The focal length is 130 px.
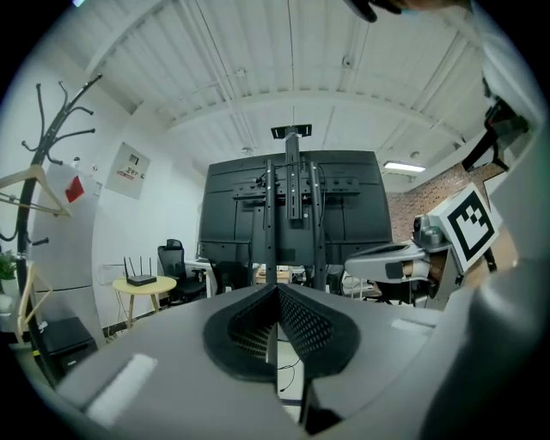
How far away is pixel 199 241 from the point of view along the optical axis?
29.95 inches

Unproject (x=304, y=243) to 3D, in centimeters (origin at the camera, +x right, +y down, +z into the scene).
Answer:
(14.3, 11.0, 60.2)

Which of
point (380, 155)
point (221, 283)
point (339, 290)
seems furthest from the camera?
point (380, 155)

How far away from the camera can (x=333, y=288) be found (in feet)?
4.51

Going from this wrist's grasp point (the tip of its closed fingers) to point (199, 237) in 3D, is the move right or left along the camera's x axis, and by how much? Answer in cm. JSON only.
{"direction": "left", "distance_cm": 49.2}

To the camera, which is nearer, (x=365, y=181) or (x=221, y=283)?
(x=365, y=181)

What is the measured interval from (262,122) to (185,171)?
1701 mm

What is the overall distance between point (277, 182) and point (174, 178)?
2.21 meters

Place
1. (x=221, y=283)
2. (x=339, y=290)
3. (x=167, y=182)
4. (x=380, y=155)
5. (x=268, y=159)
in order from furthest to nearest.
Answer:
(x=380, y=155) > (x=167, y=182) > (x=339, y=290) > (x=221, y=283) > (x=268, y=159)

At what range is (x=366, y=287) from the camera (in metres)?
1.92

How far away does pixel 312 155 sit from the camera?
73.5 centimetres

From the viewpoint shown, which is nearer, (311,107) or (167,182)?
(311,107)

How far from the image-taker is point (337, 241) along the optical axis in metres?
0.59

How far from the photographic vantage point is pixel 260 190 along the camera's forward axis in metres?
0.65

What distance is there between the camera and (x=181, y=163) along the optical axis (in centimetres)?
202.7

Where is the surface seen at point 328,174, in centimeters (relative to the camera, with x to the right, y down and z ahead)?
(26.8, -23.1, 59.5)

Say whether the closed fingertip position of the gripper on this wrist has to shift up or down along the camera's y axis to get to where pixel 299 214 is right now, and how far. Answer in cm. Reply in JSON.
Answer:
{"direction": "up", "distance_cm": 8.1}

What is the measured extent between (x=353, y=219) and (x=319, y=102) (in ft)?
4.95

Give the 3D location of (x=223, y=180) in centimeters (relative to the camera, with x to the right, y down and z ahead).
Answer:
(-33.5, -26.3, 80.5)

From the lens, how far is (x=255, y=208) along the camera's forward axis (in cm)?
69.7

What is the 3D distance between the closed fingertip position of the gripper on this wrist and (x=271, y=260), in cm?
43.1

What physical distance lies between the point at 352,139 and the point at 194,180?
3209 mm

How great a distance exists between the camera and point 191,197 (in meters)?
2.35

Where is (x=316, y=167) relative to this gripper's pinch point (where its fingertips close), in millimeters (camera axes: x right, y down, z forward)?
(188, -303, 453)

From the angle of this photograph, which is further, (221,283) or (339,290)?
(339,290)

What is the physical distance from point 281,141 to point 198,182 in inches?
77.05

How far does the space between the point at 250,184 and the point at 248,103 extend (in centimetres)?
133.8
